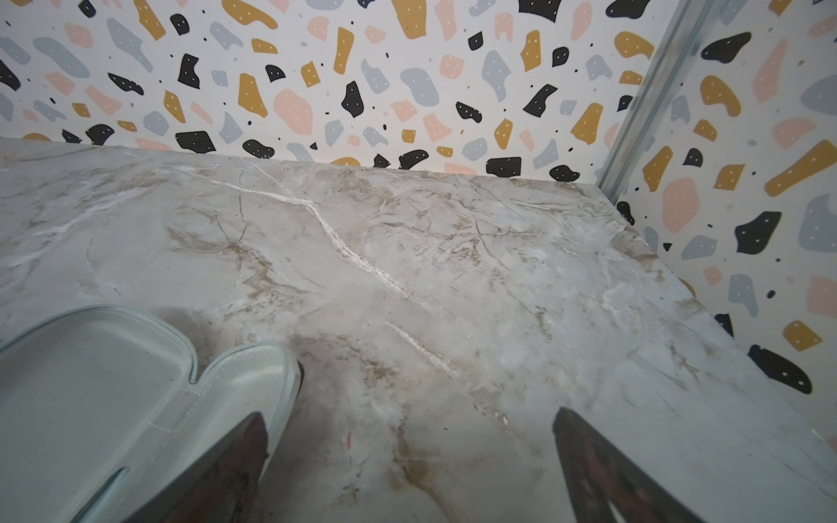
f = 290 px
Fingertips: closer than 20in to the back sleeve at (90, 384)? True or false?
Answer:
True
